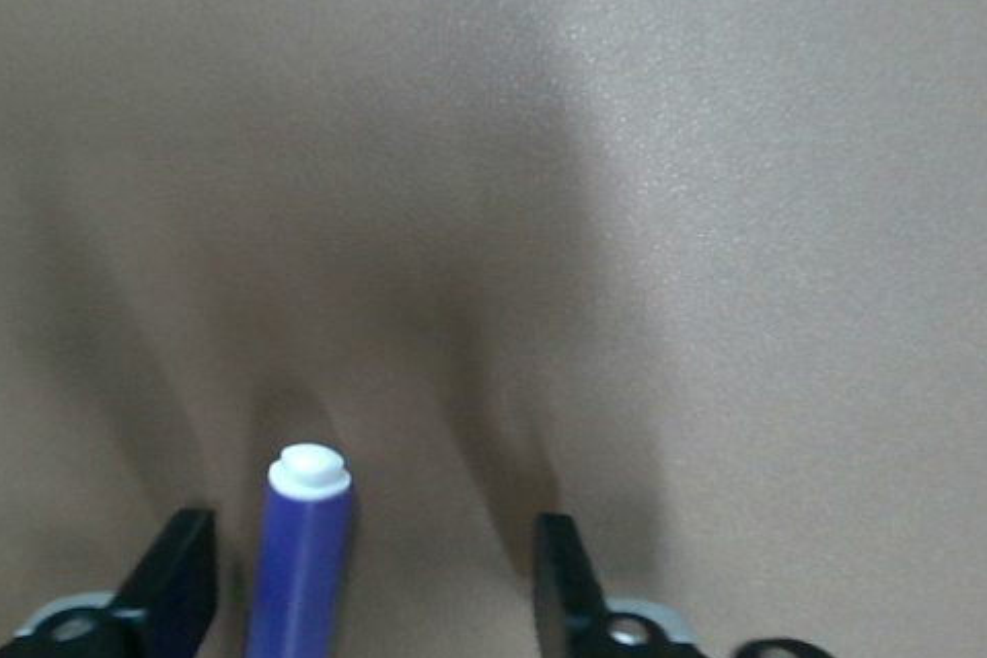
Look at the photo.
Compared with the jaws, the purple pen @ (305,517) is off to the left.
